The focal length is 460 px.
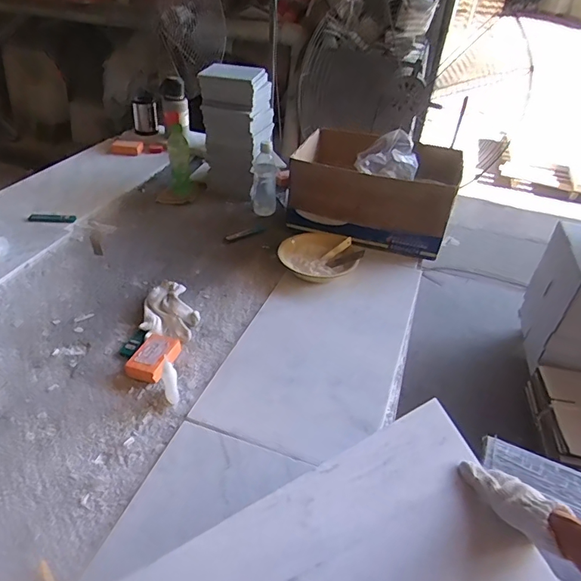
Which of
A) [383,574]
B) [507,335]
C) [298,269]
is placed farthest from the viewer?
[507,335]

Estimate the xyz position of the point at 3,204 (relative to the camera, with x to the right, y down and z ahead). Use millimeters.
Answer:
(-767, -229, 1229)

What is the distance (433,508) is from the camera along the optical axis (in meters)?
0.561

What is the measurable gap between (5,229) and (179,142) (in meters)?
0.523

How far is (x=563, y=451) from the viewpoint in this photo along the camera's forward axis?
1461mm

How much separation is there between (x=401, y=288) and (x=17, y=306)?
83.1 cm

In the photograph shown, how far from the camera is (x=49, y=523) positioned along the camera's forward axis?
2.005ft

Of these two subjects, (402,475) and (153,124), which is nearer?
(402,475)

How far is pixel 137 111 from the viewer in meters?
1.732

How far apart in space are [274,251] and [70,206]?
1.939 feet

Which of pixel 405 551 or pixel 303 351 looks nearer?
pixel 405 551

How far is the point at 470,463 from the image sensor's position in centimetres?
59.8

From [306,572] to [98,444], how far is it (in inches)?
15.53

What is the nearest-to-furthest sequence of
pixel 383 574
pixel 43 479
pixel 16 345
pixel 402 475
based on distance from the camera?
pixel 383 574
pixel 402 475
pixel 43 479
pixel 16 345

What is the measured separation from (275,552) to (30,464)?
42.1 centimetres

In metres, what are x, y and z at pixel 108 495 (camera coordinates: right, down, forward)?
(-0.256, 0.289, 0.646)

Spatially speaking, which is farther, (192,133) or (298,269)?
(192,133)

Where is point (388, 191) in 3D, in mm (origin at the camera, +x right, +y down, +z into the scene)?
(222, -224, 1041)

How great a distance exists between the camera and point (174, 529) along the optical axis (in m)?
0.595

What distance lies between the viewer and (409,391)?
2073 millimetres

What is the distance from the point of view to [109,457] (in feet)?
2.262

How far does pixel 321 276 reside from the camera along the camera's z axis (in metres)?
1.036

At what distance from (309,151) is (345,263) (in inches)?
13.97
